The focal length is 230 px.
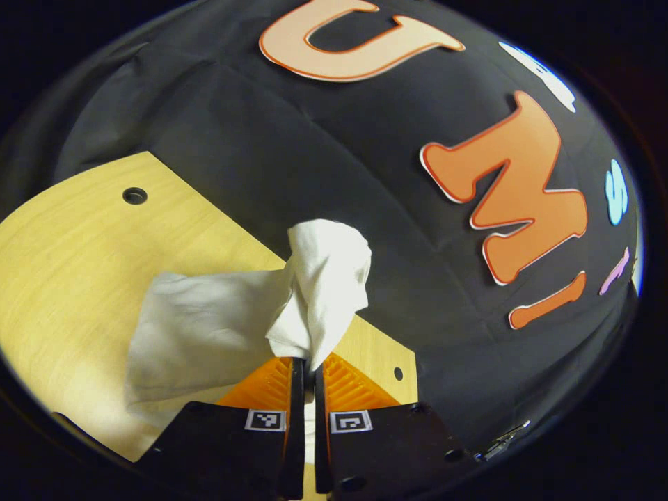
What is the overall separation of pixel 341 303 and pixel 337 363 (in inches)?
1.49

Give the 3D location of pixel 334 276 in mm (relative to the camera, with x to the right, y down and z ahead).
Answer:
(0, 15, 113)

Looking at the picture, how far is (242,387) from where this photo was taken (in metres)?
0.075

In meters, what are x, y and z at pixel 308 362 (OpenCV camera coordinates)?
(-0.012, 0.066, 0.102)

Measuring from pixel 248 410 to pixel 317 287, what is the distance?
73 millimetres

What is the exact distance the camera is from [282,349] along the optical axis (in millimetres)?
107

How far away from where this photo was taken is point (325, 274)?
0.366 ft

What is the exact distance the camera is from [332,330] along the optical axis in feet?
0.335

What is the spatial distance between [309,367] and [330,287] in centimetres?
4.9

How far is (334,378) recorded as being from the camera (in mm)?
89

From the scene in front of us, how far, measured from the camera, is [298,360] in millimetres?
104

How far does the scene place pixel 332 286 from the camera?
110mm

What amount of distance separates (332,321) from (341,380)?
1.34 inches

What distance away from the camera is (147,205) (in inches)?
14.91

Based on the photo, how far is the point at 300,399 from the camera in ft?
0.227

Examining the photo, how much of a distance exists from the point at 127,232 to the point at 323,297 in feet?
1.567

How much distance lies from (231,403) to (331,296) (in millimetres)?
74

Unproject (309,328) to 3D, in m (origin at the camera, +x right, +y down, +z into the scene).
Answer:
(-0.012, 0.045, 0.107)
